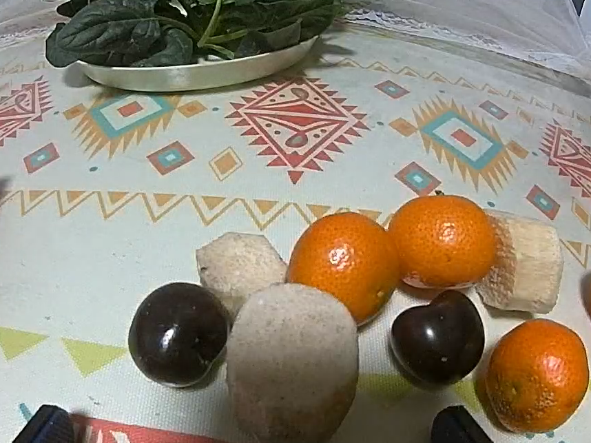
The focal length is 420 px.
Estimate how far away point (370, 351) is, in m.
0.129
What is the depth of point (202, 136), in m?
0.196
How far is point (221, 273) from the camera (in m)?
0.123
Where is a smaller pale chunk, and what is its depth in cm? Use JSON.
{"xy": [235, 264], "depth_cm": 12.4}
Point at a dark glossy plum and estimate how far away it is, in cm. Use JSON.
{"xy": [178, 333], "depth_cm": 10.8}
